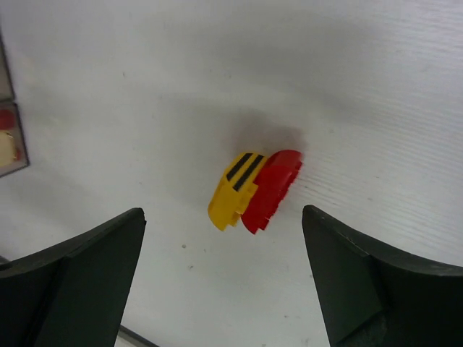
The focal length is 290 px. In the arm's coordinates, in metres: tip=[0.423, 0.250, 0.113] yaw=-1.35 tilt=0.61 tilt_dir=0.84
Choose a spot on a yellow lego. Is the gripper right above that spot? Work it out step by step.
Yellow lego: at (235, 191)
Going straight down, the gripper lands at: (247, 184)
Offset right in the image: about -0.005 m
Offset up in the image: about -0.003 m
Image right, in the arm's axes = (cos(yaw), sin(yaw)) = (cos(-1.35), sin(-1.35)) = (0.219, -0.976)
Image up, in the arm's axes = (-sin(yaw), cos(yaw)) = (0.976, 0.219)
Move = offset right * image right + offset up * image up = -0.005 * (0.219, -0.976) + (-0.003) * (0.976, 0.219) = (-0.004, 0.004) m
Goal = tip + move = (0.423, 0.250) + (-0.004, 0.004) = (0.419, 0.254) m
Distance to move = sqrt((-0.004)^2 + 0.004^2) = 0.006 m
Lined up (within 0.02 m)? 0.006 < 0.02, so yes
